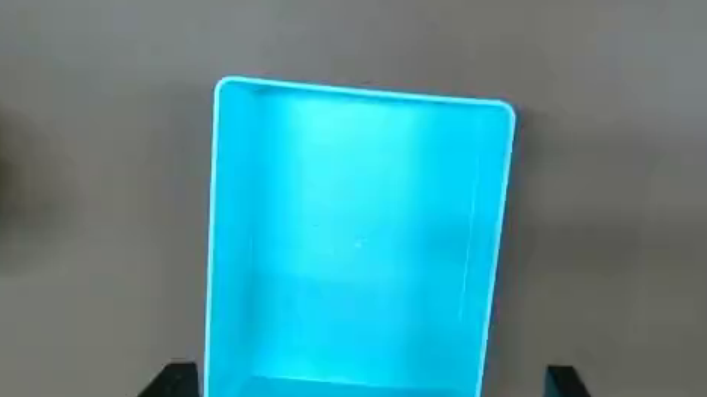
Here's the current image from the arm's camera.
how far forward along the gripper's pointing direction is the blue tray at pixel <358, 207> relative to the finger tips
I need it in inches. Number only.
17.0
does the tool need to go right to center on the blue tray at pixel <358, 207>
Return a boolean.
false
